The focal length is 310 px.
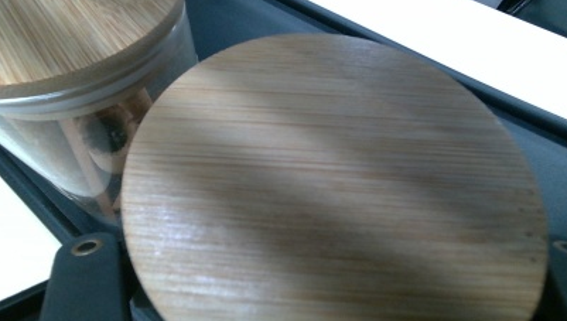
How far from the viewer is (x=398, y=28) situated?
0.227m

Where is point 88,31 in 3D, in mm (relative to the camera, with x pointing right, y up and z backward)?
(-43, 29, -67)

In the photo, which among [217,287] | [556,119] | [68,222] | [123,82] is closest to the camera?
[217,287]

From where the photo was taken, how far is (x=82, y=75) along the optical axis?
0.062m

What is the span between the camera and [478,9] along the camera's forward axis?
0.246 metres

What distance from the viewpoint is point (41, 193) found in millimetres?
133

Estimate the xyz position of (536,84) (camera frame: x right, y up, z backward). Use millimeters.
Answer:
(167, 51, -205)

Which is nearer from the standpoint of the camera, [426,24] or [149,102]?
[149,102]

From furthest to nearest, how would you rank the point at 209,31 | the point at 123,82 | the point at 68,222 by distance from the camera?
the point at 209,31 → the point at 68,222 → the point at 123,82

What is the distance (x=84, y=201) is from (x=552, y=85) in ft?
0.905

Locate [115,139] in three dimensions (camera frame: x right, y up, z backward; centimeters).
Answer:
(-4.8, 0.6, -8.6)

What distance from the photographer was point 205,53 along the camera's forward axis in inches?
7.77

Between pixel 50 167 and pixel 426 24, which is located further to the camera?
pixel 426 24

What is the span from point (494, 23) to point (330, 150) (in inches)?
10.09

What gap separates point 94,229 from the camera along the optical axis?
12.6 centimetres

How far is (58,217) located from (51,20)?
89mm

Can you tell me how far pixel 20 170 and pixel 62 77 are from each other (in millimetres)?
112

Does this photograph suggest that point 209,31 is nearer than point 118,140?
No

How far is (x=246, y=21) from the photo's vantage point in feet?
0.702

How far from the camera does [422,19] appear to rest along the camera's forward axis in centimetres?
23.5

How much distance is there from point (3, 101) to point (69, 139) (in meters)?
0.019

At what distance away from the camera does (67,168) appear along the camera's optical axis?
0.302ft
